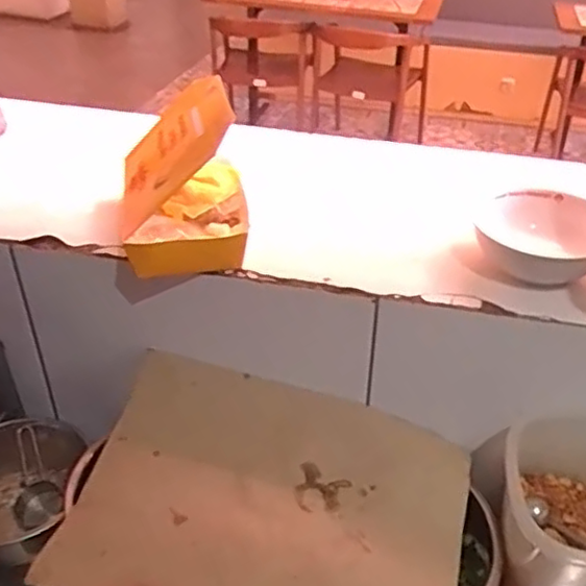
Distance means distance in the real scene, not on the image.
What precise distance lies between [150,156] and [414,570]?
51.2 centimetres

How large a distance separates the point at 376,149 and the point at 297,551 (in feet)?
2.016

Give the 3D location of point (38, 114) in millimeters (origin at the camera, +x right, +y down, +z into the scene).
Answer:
(-432, -303, 1192)

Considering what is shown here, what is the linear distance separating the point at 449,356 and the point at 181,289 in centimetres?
29.1

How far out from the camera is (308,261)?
114.5cm

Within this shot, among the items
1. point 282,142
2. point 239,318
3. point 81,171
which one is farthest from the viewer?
point 81,171

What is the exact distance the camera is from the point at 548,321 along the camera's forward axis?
2.103ft

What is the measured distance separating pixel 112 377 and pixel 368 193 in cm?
47.8

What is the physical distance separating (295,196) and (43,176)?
470 mm

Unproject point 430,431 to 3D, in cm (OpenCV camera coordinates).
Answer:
(15.1, 15.2, 74.3)

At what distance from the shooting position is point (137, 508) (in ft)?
2.270

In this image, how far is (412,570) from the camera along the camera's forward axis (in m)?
0.635

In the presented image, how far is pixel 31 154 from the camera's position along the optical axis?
1216 millimetres

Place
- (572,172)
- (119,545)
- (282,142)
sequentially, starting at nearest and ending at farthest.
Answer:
(119,545) < (572,172) < (282,142)

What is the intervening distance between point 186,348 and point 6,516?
0.292 m

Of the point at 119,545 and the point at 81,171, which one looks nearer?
the point at 119,545

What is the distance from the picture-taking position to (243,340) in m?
0.767

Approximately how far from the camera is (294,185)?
3.609 ft

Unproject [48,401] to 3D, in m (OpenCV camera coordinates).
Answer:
(-0.314, 0.141, 0.897)

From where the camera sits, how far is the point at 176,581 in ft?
2.048

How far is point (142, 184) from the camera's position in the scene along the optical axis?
2.324ft

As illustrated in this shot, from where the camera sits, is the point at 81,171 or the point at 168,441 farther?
the point at 81,171

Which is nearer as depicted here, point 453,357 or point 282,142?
point 453,357
